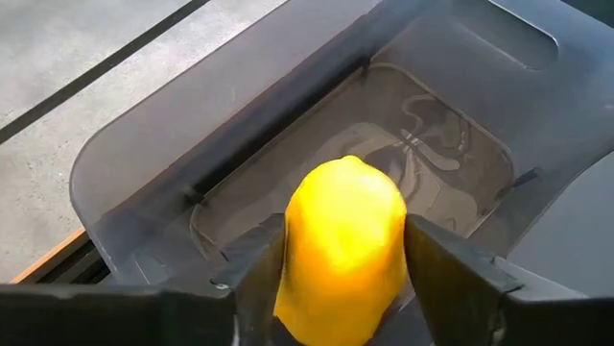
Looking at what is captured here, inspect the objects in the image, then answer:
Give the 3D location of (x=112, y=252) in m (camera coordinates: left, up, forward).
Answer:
(0.109, -0.042, 0.170)

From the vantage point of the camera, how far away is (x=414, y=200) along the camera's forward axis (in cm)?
18.2

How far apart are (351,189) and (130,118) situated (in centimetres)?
8.9

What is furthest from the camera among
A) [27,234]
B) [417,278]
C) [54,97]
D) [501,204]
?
[54,97]

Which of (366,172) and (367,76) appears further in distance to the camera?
(367,76)

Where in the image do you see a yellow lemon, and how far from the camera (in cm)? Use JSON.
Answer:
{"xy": [345, 241], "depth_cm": 9.3}

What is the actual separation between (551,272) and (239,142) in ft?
0.612

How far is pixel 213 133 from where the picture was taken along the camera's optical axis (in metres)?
0.164

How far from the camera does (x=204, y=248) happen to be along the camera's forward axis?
0.589 ft

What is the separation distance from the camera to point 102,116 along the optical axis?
4.050 feet

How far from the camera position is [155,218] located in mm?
178

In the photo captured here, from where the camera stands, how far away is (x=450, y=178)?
185 mm

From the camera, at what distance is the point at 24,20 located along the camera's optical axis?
4.857 ft

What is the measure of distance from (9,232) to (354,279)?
145.5 centimetres

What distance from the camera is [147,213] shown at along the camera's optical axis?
0.570ft

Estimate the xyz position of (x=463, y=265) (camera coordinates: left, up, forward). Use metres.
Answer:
(-0.033, -0.019, 0.066)

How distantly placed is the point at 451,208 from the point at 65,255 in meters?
0.212

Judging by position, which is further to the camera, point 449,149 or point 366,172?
point 449,149
